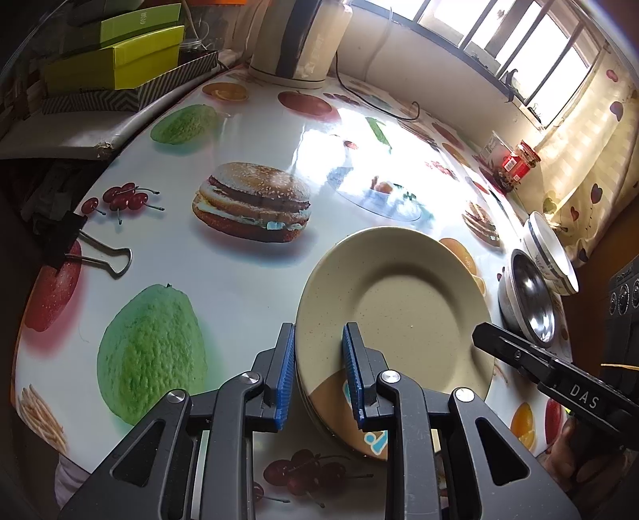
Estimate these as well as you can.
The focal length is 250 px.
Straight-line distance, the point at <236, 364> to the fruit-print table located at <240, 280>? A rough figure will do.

about 54 mm

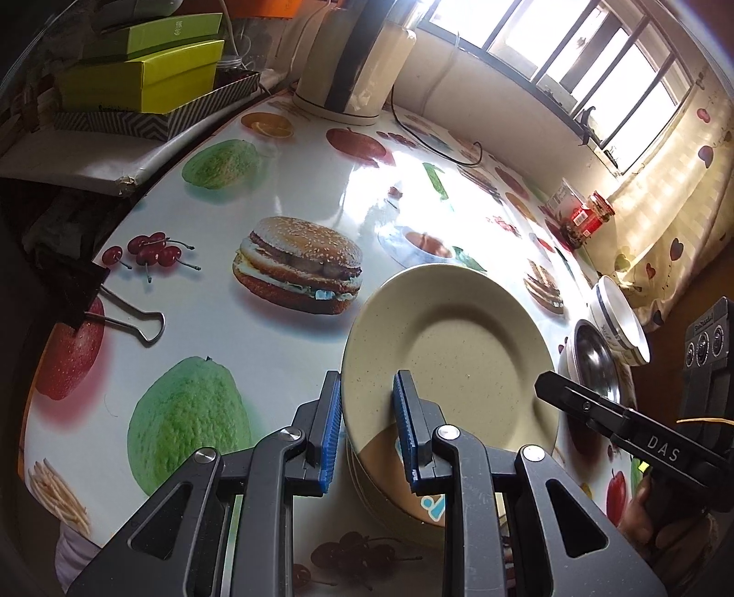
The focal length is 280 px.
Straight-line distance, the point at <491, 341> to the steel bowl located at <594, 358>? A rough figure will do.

about 239 mm

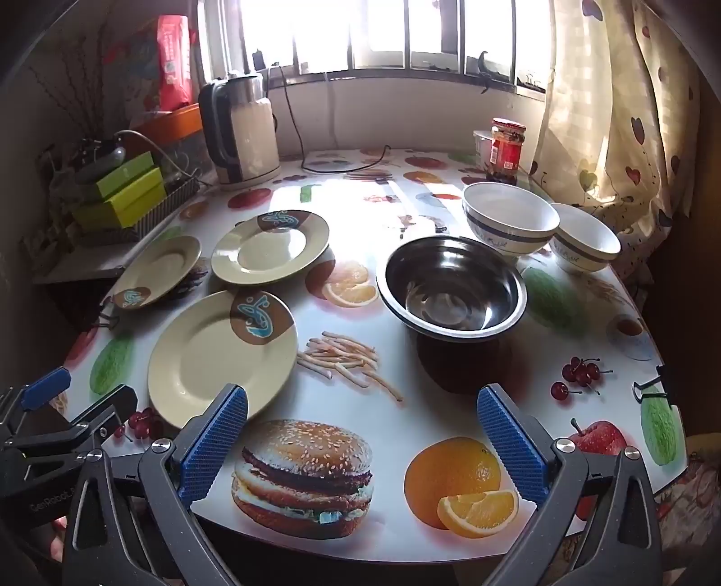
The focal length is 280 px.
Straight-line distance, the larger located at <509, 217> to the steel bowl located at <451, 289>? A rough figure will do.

about 129 mm

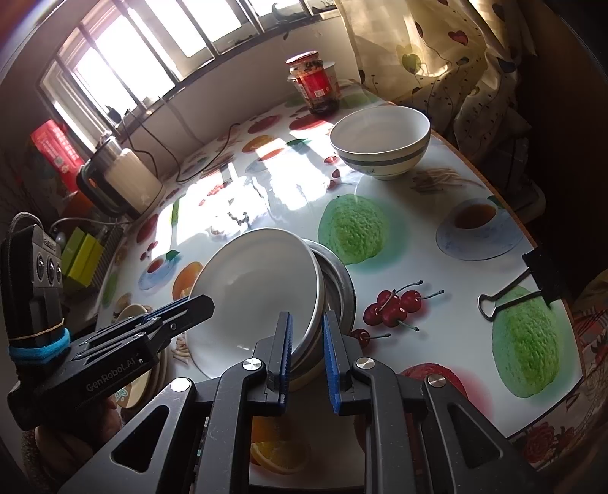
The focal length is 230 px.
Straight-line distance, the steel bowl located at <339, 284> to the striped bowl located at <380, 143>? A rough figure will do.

about 193 mm

